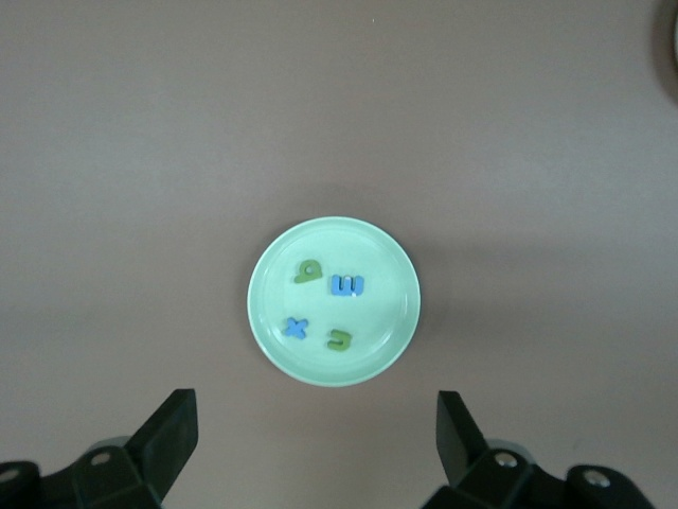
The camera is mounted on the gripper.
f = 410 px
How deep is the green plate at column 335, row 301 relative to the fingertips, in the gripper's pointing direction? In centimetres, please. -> 33.1 centimeters.
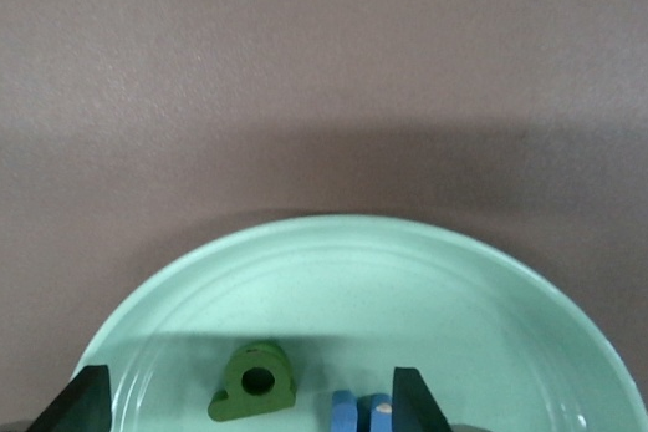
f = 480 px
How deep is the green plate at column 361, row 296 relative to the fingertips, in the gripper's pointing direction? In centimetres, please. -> 0.9 centimeters.
